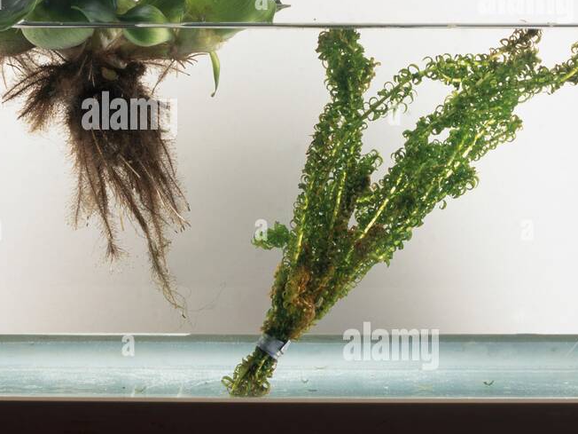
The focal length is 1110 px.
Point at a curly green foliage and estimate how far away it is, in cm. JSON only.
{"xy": [413, 178], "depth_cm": 50.4}
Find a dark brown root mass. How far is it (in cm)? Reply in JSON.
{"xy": [109, 149], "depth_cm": 51.3}
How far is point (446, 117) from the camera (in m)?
0.503
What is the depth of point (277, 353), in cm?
49.8
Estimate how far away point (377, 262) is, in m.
0.505
